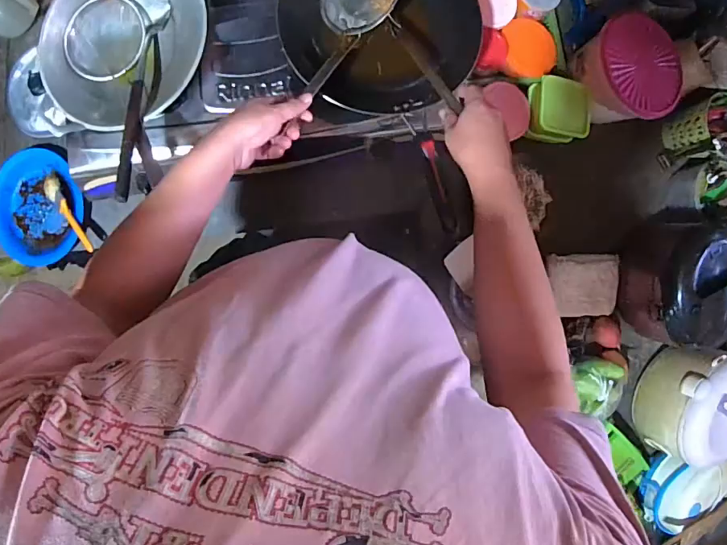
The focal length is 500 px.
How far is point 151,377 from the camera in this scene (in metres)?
0.255

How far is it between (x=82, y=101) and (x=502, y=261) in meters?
0.689

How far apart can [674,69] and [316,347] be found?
3.005 feet

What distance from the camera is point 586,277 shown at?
3.112 ft

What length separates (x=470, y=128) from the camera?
1.936 feet

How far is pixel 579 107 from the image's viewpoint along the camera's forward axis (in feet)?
2.738

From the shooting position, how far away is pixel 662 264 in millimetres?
820

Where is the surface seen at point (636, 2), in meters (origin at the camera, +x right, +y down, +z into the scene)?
(0.612, -0.568, 0.851)

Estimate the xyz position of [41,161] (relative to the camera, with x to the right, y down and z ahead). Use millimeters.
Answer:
(-635, -186, 806)

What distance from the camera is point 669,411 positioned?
901mm

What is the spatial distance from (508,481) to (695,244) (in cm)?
75.5

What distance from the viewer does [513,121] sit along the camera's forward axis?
2.846 ft

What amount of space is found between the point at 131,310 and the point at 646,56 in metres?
0.955

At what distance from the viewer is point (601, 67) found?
0.793 m

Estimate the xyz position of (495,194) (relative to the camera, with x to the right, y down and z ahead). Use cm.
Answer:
(15.1, -8.6, 54.9)

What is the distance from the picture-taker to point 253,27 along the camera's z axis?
888mm
